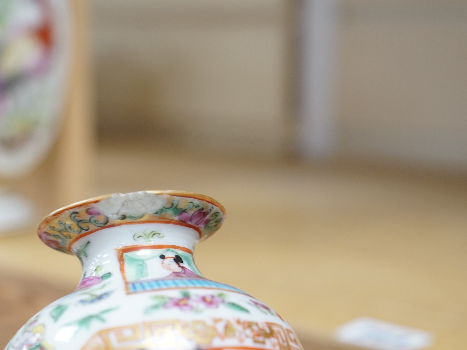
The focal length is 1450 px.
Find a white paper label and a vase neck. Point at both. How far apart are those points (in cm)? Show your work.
White paper label: at (383, 336), depth ≈ 65.8 cm
Vase neck: at (135, 253), depth ≈ 46.5 cm
Offset in the image plane ≈ 11.7 cm
Depth offset = 65.8 − 46.5 = 19.3 cm
Distance = √(offset in the image plane² + depth offset²) = √(11.7² + 19.3²) = 22.6 cm
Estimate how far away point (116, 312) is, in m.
0.439
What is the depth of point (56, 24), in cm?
86.6
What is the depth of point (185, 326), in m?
0.432
